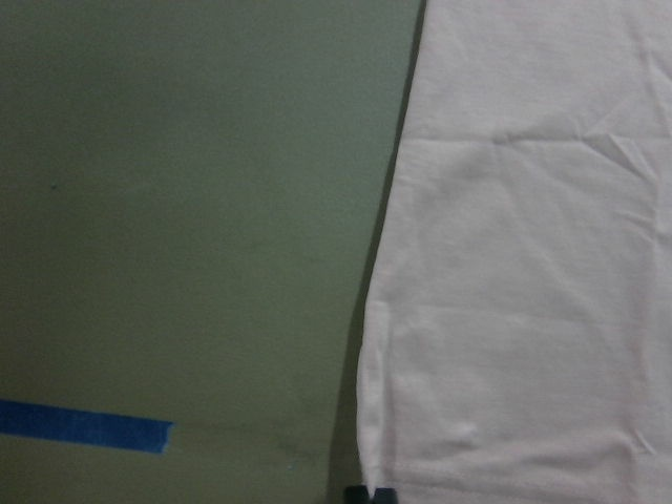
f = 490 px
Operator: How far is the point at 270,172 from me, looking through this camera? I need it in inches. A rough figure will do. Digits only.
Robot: 7
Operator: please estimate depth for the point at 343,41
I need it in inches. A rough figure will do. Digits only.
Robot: 7
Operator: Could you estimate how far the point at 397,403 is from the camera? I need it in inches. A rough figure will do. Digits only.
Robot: 7
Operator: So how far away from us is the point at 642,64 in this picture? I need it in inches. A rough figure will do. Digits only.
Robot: 8
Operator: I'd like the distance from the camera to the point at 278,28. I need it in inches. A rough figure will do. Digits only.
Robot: 7
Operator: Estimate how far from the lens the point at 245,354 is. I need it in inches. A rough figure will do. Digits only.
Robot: 6
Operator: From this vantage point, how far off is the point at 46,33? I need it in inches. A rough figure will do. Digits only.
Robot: 6
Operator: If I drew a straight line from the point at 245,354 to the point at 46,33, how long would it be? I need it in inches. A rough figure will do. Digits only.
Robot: 5
